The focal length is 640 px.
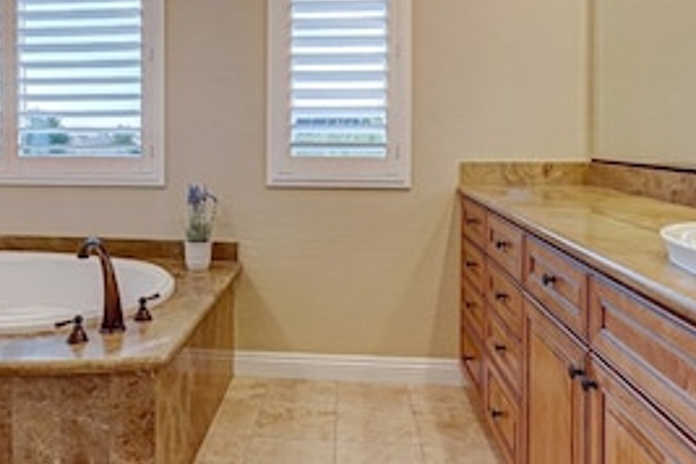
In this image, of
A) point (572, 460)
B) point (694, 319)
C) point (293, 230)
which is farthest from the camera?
point (293, 230)

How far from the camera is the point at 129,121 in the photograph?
292 centimetres

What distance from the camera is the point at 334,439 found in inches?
99.9

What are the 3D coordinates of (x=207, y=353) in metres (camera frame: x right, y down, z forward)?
(-0.54, 0.44, 2.42)

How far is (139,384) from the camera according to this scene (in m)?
1.75

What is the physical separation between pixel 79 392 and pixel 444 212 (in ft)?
5.85

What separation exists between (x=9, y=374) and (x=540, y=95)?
2.37 meters

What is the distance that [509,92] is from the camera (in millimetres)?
2899

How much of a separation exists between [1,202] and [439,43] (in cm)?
226

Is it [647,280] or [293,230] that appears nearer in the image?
[647,280]

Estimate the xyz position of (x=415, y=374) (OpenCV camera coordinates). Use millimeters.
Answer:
(285, 618, 3080)

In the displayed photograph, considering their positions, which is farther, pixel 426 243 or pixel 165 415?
pixel 426 243

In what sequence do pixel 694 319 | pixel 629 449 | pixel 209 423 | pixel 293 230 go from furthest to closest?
pixel 293 230 > pixel 209 423 > pixel 629 449 > pixel 694 319

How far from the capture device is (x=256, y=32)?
284 cm

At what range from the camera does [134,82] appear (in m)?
2.89

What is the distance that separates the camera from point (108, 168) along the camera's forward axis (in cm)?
296

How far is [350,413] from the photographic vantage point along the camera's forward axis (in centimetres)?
276

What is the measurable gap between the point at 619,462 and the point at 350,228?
179 cm

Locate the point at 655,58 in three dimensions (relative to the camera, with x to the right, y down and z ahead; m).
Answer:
(1.18, -0.69, 2.54)

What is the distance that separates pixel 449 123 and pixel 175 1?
1.40 meters

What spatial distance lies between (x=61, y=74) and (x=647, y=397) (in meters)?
2.75

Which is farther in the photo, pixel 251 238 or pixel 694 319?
pixel 251 238

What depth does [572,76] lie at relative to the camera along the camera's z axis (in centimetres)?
289
